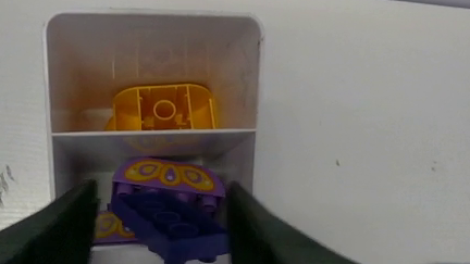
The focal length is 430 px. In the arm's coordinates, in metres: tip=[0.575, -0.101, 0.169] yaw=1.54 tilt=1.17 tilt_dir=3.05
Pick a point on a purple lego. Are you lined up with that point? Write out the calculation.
Purple lego: at (164, 214)
Going straight down, the gripper lands at: (148, 203)
Error right in the picture ≈ 0.006 m
Error up in the picture ≈ -0.005 m
Picture right, in the arm's axes = (cos(yaw), sin(yaw)) = (cos(1.54), sin(1.54)) = (0.031, 1.000)
Picture up, in the arm's axes = (-sin(yaw), cos(yaw)) = (-1.000, 0.031)
Move = error right × picture right + error up × picture up = 0.006 × (0.031, 1.000) + (-0.005) × (-1.000, 0.031) = (0.005, 0.006) m
New position = tip + move = (0.575, -0.101) + (0.005, 0.006) = (0.580, -0.095) m
Length of the move = √(0.005² + 0.006²) = 0.008 m
Lined up (within 0.02 m)? 0.008 < 0.02, so yes
